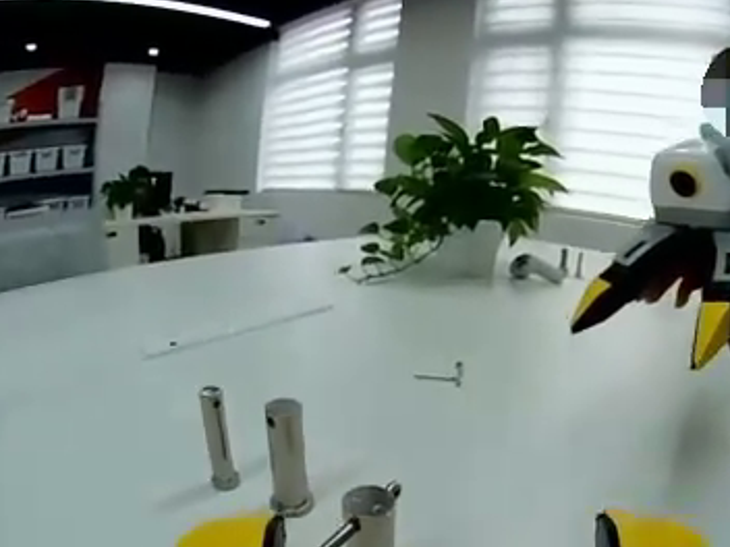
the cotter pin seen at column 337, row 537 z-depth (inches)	5.0
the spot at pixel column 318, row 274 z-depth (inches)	35.1
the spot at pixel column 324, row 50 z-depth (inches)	143.0
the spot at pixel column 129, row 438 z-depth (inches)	10.8
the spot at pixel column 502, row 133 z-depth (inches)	34.5
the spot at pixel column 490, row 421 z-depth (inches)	12.6
